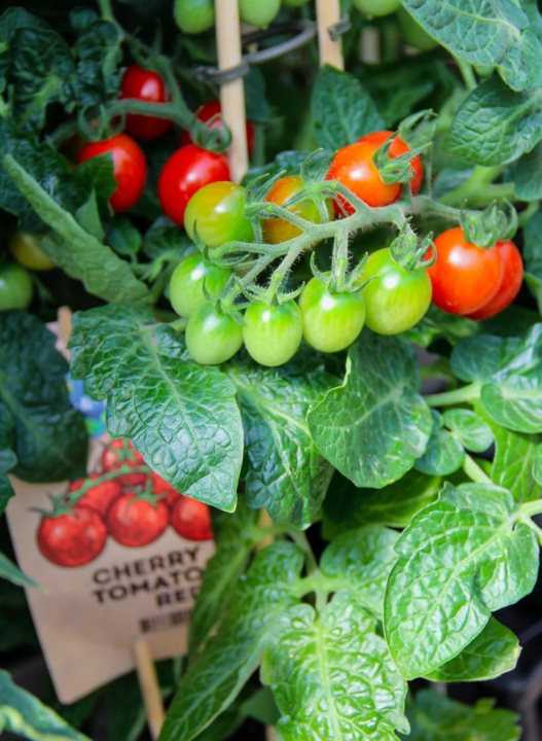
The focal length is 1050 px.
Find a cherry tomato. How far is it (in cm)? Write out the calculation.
Location: (464, 274)
Opposite edges: (457, 227), (471, 313)
Span in the image = √((471 − 457)² + (313 − 227)²) = 87 px
Actual span ≈ 2.7 cm
Distance from the camera = focal length × actual span ÷ span in the image = 1050 × 2.7 ÷ 87 = 32.6 cm
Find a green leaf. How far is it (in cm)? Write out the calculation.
Location: (160, 400)
Opposite edges: (86, 312), (235, 507)
Span in the image = √((235 − 86)² + (507 − 312)²) = 245 px
Actual span ≈ 7.2 cm
Distance from the camera = focal length × actual span ÷ span in the image = 1050 × 7.2 ÷ 245 = 30.9 cm
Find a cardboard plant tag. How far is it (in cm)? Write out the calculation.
Location: (109, 561)
Opposite edges: (81, 385), (106, 681)
Span in the image = √((106 − 81)² + (681 − 385)²) = 297 px
Actual span ≈ 11.1 cm
Distance from the camera = focal length × actual span ÷ span in the image = 1050 × 11.1 ÷ 297 = 39.2 cm
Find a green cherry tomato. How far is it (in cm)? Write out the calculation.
Location: (394, 294)
Opposite edges: (382, 249), (403, 330)
Span in the image = √((403 − 382)² + (330 − 249)²) = 84 px
Actual span ≈ 2.5 cm
Distance from the camera = focal length × actual span ÷ span in the image = 1050 × 2.5 ÷ 84 = 31.2 cm
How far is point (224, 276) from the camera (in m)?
0.31
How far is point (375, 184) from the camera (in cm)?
31.5
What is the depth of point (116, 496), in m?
0.39
